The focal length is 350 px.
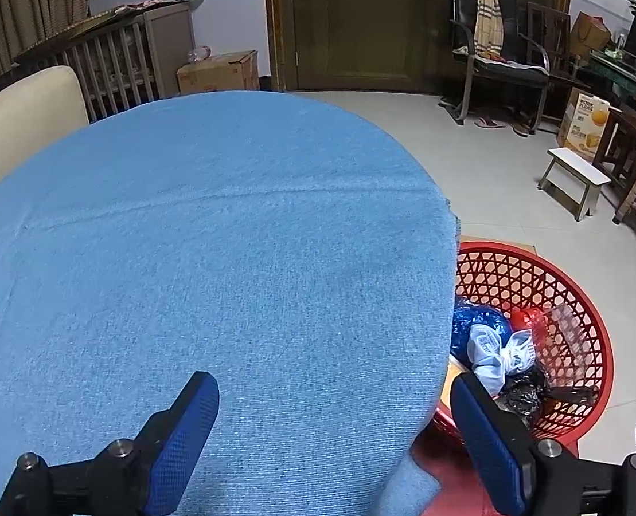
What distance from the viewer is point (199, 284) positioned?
28.1 cm

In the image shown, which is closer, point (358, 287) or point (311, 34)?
point (358, 287)

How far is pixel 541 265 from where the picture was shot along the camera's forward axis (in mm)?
352

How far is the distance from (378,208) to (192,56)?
2359 mm

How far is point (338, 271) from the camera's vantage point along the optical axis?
285mm

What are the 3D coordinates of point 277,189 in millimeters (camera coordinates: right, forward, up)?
(-44, 376, 75)

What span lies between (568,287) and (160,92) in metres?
2.187

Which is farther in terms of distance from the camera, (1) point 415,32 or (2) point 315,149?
(1) point 415,32

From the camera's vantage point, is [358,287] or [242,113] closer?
[358,287]

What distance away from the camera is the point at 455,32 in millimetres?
1898

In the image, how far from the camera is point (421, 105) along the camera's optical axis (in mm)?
2209

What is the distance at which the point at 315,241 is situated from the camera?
0.313 m

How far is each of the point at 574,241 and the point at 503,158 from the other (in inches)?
26.42

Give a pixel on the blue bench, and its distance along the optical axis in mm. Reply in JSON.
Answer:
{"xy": [195, 258], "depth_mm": 304}

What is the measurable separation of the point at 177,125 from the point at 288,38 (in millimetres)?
2090

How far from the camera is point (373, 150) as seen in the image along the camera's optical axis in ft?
1.440

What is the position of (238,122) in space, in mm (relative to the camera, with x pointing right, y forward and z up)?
(-128, 529, 220)

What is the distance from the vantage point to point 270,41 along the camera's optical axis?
7.050 feet
